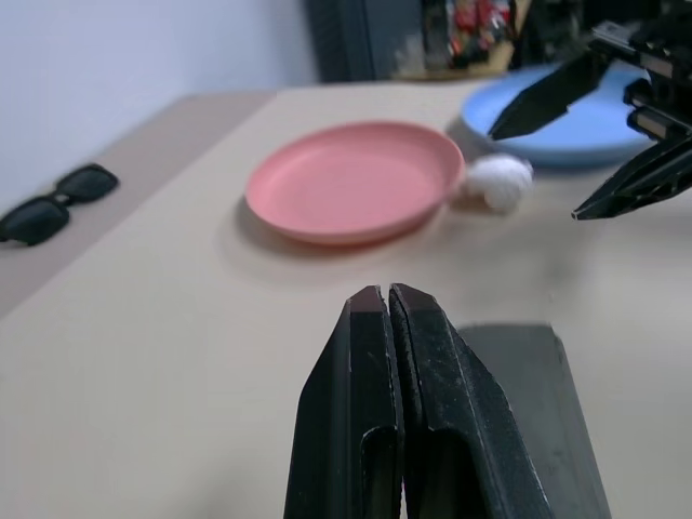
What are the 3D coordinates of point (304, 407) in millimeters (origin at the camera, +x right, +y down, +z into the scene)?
(-6, 22, 64)

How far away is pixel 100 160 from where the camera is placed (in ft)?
1.913

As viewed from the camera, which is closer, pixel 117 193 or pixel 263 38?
pixel 117 193

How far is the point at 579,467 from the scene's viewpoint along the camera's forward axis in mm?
157

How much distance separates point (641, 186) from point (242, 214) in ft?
1.015

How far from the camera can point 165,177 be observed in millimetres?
494

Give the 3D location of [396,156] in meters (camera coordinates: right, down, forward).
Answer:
(0.050, -0.105, 0.413)

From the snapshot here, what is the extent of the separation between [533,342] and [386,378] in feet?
0.514

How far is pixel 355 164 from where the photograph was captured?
16.40 inches

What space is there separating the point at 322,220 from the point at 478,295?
14.2cm

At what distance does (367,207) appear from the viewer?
1.164 ft

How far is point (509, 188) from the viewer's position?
31.8 centimetres

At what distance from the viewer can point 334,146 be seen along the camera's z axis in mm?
443

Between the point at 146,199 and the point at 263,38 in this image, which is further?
the point at 263,38

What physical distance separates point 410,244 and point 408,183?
7.9 centimetres

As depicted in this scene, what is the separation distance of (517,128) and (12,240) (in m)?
0.498

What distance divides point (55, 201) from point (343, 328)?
0.491m

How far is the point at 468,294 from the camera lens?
0.269 metres

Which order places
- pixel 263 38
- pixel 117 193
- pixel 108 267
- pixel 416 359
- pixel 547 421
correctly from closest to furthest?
1. pixel 416 359
2. pixel 547 421
3. pixel 108 267
4. pixel 117 193
5. pixel 263 38

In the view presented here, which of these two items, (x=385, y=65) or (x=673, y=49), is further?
(x=385, y=65)

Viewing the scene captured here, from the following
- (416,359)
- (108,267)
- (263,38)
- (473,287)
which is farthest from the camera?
(263,38)

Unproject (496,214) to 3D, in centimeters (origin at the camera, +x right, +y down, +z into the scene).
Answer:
(11.7, -3.8, 32.7)

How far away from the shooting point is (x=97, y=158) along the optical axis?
588 millimetres
